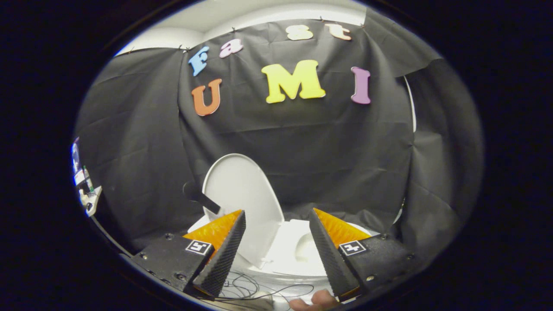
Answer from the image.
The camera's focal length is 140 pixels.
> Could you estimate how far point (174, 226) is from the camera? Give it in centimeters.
83.1 cm
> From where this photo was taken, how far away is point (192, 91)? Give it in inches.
35.3 in
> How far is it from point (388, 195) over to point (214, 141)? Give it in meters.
1.522 m
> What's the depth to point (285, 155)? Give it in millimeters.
1023 mm
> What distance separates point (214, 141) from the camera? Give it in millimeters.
1075 mm
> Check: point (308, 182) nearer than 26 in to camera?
No
